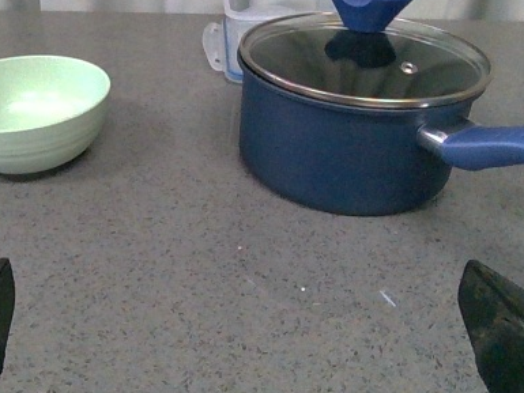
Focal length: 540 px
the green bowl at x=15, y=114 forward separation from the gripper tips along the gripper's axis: 34.2 centimetres
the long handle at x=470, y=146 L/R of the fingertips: right
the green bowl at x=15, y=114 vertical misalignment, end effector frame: 13.6 centimetres down
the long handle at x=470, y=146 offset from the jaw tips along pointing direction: 18.2 centimetres
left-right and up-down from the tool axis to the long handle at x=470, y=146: 14.9 centimetres right, 7.5 centimetres down
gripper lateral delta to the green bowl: 15.2 centimetres left
